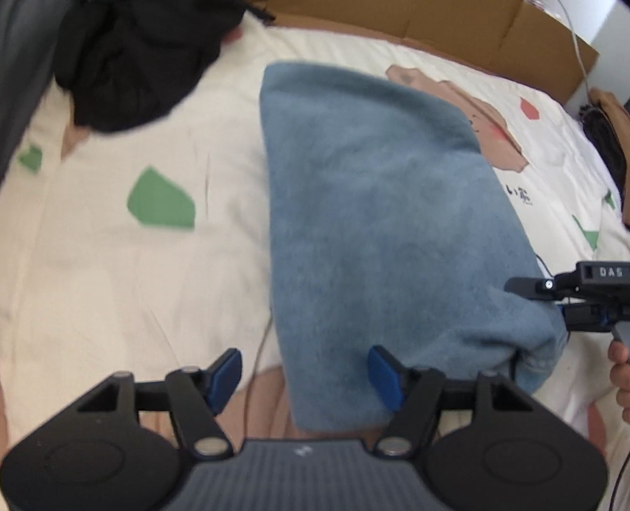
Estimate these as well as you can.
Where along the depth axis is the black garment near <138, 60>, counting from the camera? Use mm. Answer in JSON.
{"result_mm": 263}
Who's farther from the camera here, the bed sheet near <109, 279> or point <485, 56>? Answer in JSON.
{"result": "point <485, 56>"}
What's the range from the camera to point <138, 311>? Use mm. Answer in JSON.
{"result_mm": 202}
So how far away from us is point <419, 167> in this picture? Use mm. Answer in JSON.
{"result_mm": 246}
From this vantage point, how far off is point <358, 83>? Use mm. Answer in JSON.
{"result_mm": 252}
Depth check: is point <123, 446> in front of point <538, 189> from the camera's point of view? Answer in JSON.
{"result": true}
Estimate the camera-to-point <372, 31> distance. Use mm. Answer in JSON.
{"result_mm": 529}
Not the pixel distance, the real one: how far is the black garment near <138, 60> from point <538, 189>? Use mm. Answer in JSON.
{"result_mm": 532}
